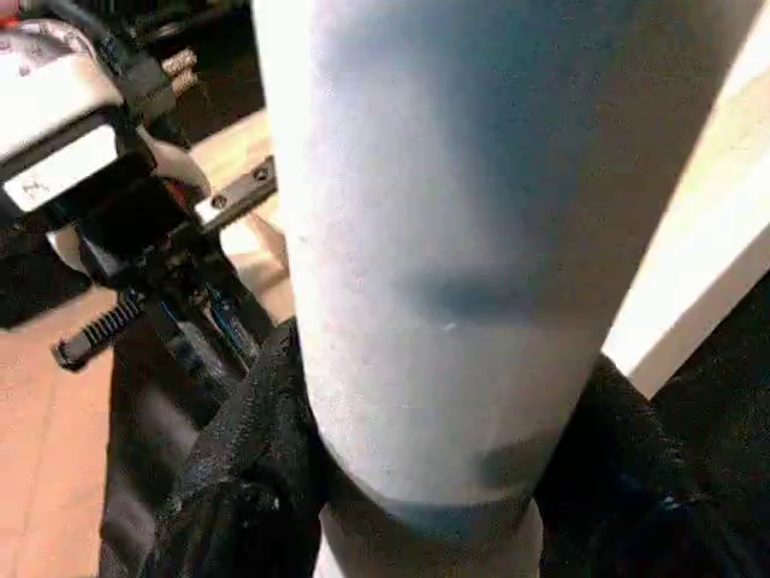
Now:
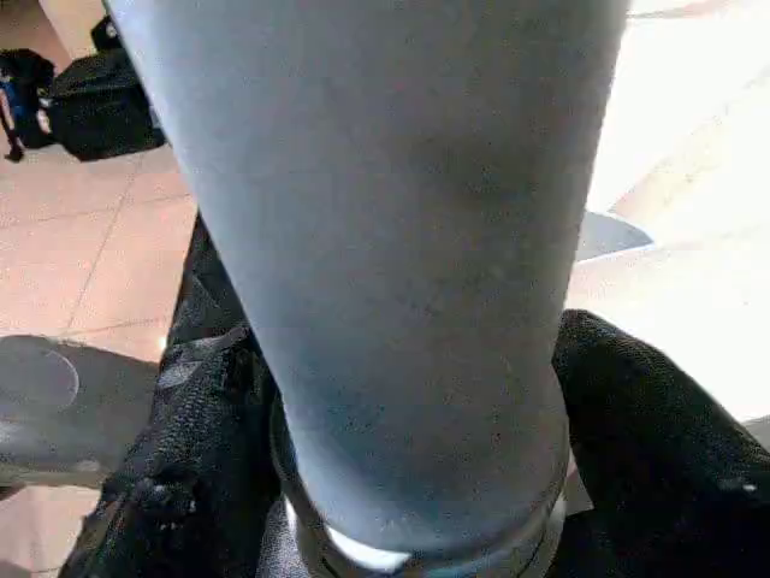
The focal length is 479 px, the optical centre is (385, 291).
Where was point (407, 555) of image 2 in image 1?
out of view
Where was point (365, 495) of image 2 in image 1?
out of view
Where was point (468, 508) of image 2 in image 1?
out of view
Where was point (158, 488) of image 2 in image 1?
on the gripper
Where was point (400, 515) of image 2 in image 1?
out of view
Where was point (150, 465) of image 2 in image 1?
on the gripper
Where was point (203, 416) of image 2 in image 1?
on the gripper
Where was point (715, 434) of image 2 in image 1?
on the gripper
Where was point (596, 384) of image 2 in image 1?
on the gripper
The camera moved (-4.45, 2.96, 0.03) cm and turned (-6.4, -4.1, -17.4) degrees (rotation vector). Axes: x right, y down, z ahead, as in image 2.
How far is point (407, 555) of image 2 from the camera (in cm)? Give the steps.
In image 1: out of view, so can't triangulate
Depth by eye ≈ 7.4 cm
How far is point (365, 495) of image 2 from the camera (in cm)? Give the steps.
In image 1: out of view, so can't triangulate
Depth by eye ≈ 7.1 cm
